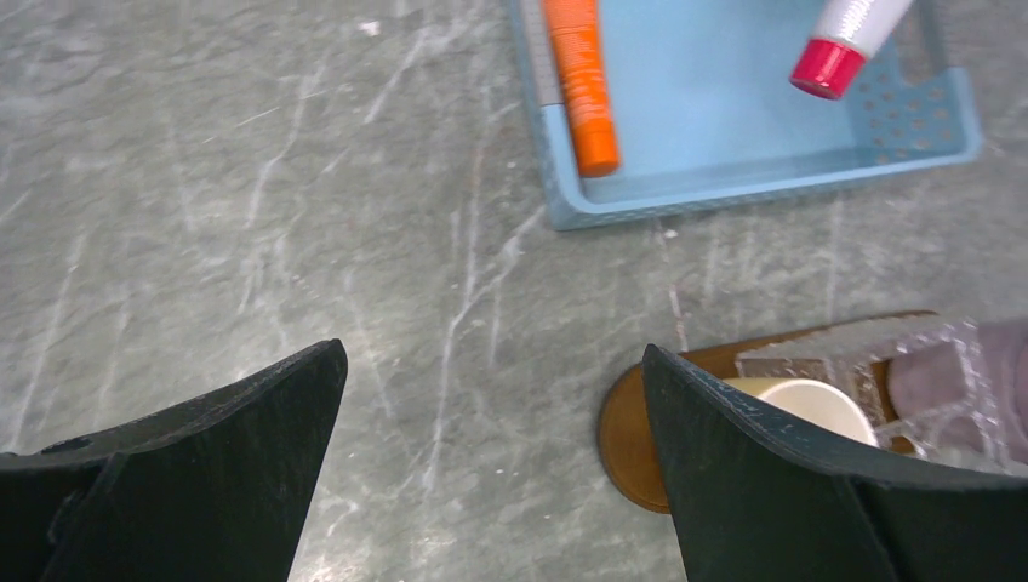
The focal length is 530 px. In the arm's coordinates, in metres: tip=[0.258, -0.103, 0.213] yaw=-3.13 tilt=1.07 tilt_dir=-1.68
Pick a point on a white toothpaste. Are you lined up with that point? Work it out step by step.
White toothpaste: at (840, 53)
Going straight down, the gripper lands at: (439, 372)
Offset right in the picture ~ 0.172 m
Offset up in the picture ~ 0.148 m
Picture right, in the arm's axes = (cos(yaw), sin(yaw)) = (cos(-3.13), sin(-3.13)) = (-1.000, -0.012)
Picture up, in the arm's axes = (-sin(yaw), cos(yaw)) = (0.012, -1.000)
Move = offset right * picture right + offset up * picture up = 0.172 * (-1.000, -0.012) + 0.148 * (0.012, -1.000) = (-0.170, -0.150) m
New position = tip + move = (0.258, -0.103) + (-0.170, -0.150) = (0.088, -0.253) m
Distance to move = sqrt((-0.170)**2 + (-0.150)**2) = 0.227 m
Lined up (within 0.02 m)? 0.227 >= 0.02, so no
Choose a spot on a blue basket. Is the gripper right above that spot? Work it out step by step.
Blue basket: at (730, 140)
Going straight down, the gripper lands at: (439, 372)
Offset right in the picture ~ 0.216 m
Offset up in the picture ~ 0.182 m
Picture right, in the arm's axes = (cos(yaw), sin(yaw)) = (cos(-3.13), sin(-3.13)) = (-1.000, -0.012)
Picture up, in the arm's axes = (-sin(yaw), cos(yaw)) = (0.012, -1.000)
Move = offset right * picture right + offset up * picture up = 0.216 * (-1.000, -0.012) + 0.182 * (0.012, -1.000) = (-0.214, -0.185) m
New position = tip + move = (0.258, -0.103) + (-0.214, -0.185) = (0.044, -0.288) m
Distance to move = sqrt((-0.214)**2 + (-0.185)**2) = 0.283 m
Lined up (within 0.02 m)? 0.283 >= 0.02, so no
